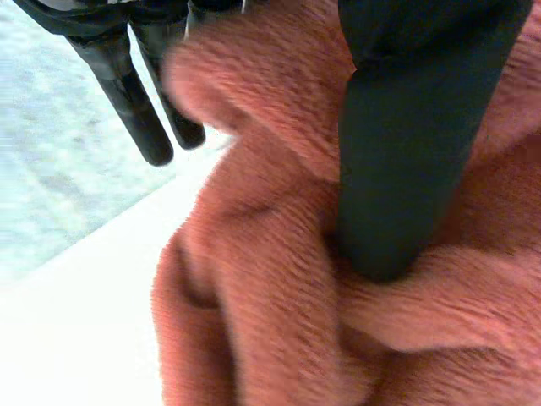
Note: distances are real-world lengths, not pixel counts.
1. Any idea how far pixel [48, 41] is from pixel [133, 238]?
37.3 cm.
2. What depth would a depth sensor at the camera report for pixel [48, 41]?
54.6 cm.
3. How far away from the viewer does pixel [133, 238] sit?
46.2 cm.
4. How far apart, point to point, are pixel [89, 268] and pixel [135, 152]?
28.5 cm.
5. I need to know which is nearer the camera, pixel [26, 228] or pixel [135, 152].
Pixel [26, 228].
